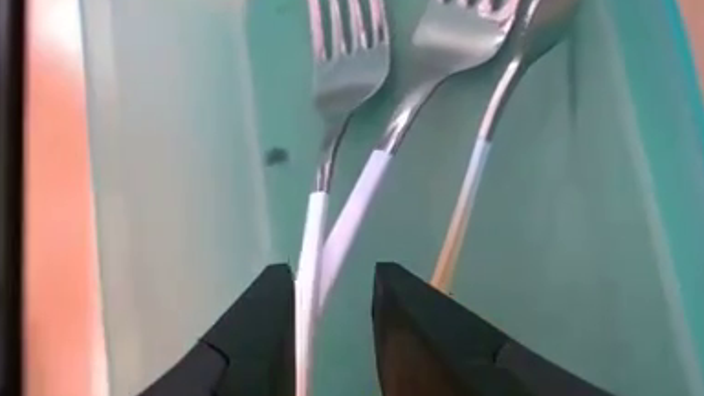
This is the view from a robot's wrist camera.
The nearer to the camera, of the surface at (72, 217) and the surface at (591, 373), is the surface at (591, 373).
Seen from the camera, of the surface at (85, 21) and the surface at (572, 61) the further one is the surface at (85, 21).
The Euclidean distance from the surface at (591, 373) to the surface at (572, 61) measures 7.8 cm.
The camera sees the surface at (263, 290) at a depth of 9.1 cm.
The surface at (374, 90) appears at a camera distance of 18.4 cm.
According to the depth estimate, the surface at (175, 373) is 6.5 cm from the camera.
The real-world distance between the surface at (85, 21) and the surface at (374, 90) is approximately 14.8 cm.
